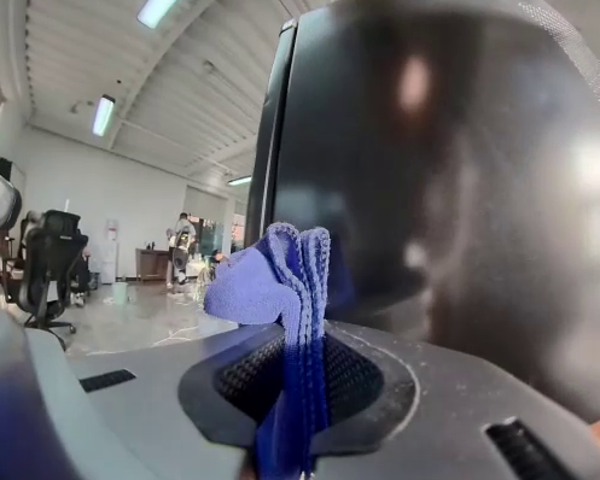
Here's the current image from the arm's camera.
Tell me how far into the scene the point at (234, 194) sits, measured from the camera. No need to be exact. 16 feet.
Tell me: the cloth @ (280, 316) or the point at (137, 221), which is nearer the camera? The cloth @ (280, 316).
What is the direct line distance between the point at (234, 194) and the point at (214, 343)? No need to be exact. 18 feet.
